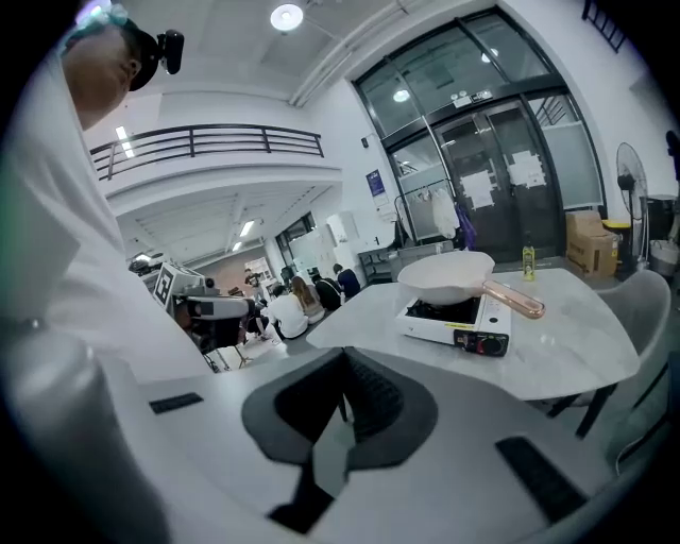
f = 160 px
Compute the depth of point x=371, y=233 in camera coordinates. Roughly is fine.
11 feet.
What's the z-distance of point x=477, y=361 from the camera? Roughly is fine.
1 foot.
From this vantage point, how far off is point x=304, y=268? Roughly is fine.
18 feet.
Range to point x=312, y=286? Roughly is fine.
9 feet.
